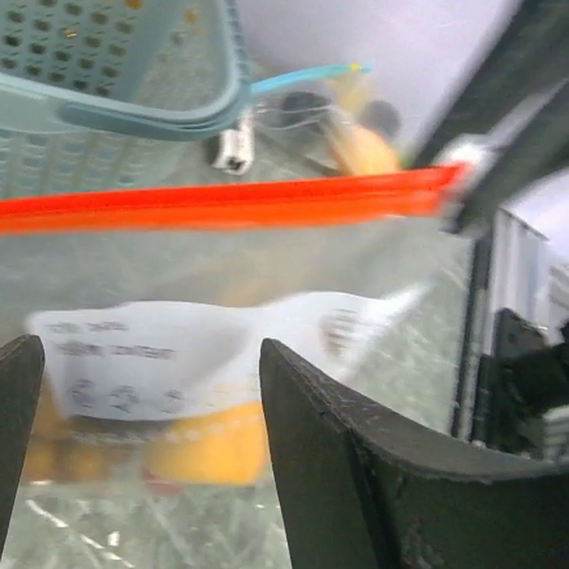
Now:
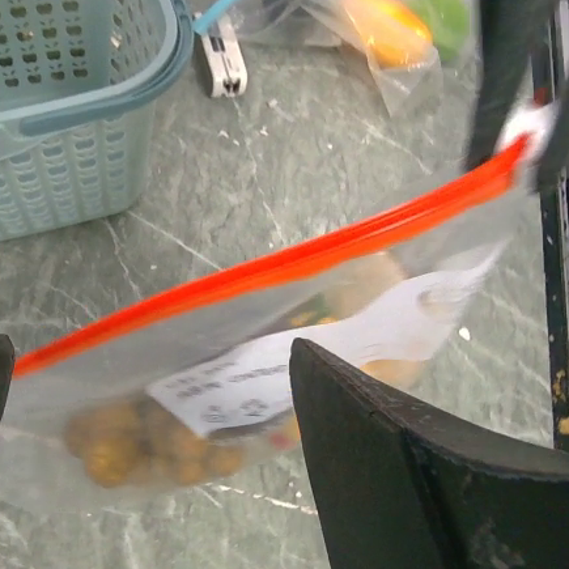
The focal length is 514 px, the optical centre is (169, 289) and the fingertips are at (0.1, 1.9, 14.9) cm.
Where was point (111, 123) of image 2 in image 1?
[143, 145]
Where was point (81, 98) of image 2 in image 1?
[129, 108]
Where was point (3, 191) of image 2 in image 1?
out of view
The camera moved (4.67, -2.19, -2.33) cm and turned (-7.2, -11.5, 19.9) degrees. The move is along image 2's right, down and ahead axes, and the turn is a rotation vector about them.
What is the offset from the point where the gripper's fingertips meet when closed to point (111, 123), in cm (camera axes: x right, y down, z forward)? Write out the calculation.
In image 1: (143, 145)
Lens distortion: small
Without the rotation = (143, 145) rotated by (7.2, 11.5, -19.9) degrees = (184, 74)
Disparity in x = 184 - 111 = 73 px
Pixels from centre = 184 - 169 = 15 px
Depth = (focal length · move right - pixels from centre · move ahead) / disparity = (514 · 4.67 - 15 · (-2.33)) / 73 = (2400.38 - (-34.95)) / 73 = 2435.33 / 73 = 33.4 cm
Right of the camera = (x - centre x) · depth / focal length = (111 - 169) · 33.4 / 514 = -3.8 cm
Down from the camera = (y - centre y) · depth / focal length = (123 - 289) · 33.4 / 514 = -10.8 cm
From the fingertips = (right, down, depth) - fingertips = (-3.8, -10.8, 33.4) - (0.1, 1.9, 14.9) = (-3.9, -12.7, 18.5) cm
Between the fingers? no
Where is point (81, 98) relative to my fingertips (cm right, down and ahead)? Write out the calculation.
In image 1: (129, 108)
Lens distortion: small
Without the rotation = (129, 108) rotated by (7.2, 11.5, -19.9) degrees = (158, 43)
Disparity in x = 158 - 81 = 77 px
Pixels from centre = 158 - 169 = -11 px
Depth = (focal length · move right - pixels from centre · move ahead) / disparity = (514 · 4.67 - (-11) · (-2.33)) / 77 = (2400.38 - 25.63) / 77 = 2374.75 / 77 = 30.8 cm
Right of the camera = (x - centre x) · depth / focal length = (81 - 169) · 30.8 / 514 = -5.3 cm
Down from the camera = (y - centre y) · depth / focal length = (98 - 289) · 30.8 / 514 = -11.4 cm
From the fingertips = (right, down, depth) - fingertips = (-5.3, -11.4, 30.8) - (0.1, 1.9, 14.9) = (-5.4, -13.3, 15.9) cm
Between the fingers? no
